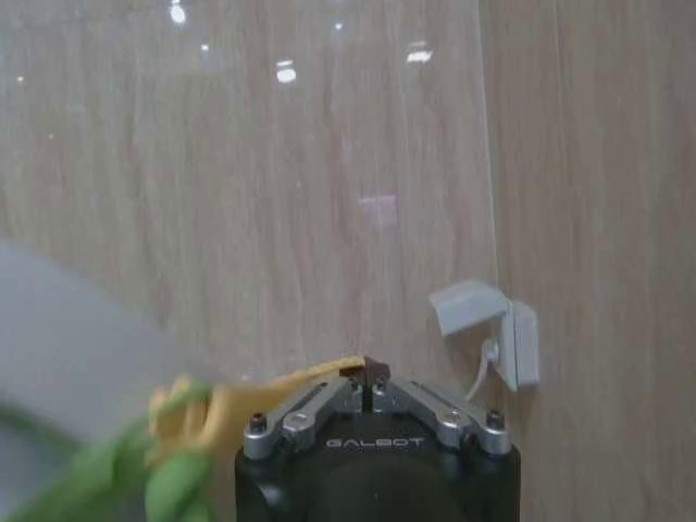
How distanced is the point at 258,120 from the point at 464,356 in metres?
0.456

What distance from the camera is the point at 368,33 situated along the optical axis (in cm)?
56.7

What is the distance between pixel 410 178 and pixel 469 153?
0.098 meters

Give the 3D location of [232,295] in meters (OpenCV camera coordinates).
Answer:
(-0.209, 0.039, 0.616)

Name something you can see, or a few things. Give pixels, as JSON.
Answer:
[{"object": "band", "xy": [195, 429]}, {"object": "grey lid", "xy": [65, 325]}]

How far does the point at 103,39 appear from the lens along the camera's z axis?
594 millimetres

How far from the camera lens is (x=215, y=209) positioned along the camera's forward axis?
60.6 cm

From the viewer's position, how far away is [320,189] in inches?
23.20

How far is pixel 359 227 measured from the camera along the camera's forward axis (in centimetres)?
58.9

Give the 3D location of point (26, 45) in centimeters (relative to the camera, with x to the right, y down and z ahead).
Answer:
(-55.3, -28.0, 59.7)

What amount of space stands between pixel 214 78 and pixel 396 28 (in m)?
0.307

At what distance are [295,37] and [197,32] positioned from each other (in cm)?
16.7

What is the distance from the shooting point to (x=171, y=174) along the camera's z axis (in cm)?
60.6

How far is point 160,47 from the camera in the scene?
592mm

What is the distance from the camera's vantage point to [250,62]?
58.3cm
